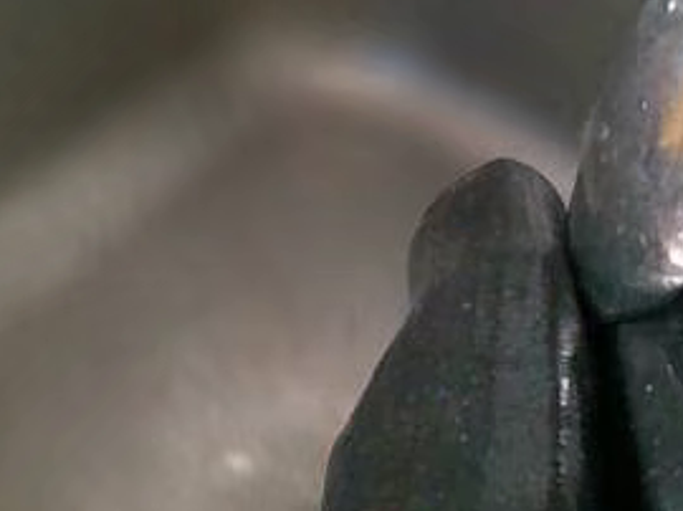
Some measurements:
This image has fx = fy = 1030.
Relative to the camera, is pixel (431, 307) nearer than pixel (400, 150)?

Yes

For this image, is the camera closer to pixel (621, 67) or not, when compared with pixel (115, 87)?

Yes

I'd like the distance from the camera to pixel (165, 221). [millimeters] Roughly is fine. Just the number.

375

